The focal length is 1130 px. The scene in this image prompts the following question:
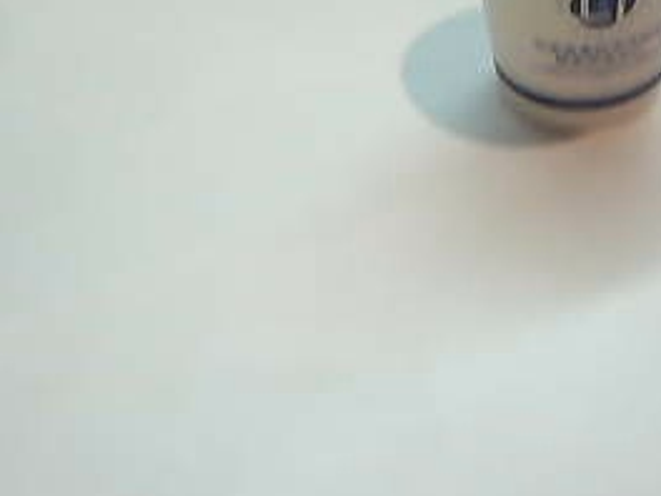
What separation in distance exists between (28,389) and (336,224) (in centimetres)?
10.4

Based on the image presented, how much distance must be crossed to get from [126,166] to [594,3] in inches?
6.40

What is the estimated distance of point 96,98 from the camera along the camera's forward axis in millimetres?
409

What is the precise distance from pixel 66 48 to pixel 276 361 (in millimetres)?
175

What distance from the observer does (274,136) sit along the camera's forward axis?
38.4cm

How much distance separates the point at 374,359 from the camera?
321mm

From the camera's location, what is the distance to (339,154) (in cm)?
37.5

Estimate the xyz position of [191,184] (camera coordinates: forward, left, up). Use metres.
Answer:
(0.374, 0.046, 0.021)

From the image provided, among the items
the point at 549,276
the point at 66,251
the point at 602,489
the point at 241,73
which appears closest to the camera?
the point at 602,489

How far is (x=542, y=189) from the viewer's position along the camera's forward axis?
354 mm

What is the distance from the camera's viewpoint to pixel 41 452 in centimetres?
31.4

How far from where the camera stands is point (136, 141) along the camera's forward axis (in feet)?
1.285

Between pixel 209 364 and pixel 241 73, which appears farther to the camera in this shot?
pixel 241 73

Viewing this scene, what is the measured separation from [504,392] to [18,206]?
17.2 cm

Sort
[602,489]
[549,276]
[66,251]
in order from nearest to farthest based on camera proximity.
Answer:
1. [602,489]
2. [549,276]
3. [66,251]

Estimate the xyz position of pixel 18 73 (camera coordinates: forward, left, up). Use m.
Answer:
(0.425, 0.119, 0.066)

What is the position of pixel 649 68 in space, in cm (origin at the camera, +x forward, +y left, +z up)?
(35.2, -9.8, 5.5)

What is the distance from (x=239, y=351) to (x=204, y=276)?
31mm

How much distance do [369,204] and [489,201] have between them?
0.037 metres

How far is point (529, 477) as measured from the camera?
293mm

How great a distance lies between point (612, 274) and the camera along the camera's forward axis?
330 mm

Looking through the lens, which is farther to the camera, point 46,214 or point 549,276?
point 46,214
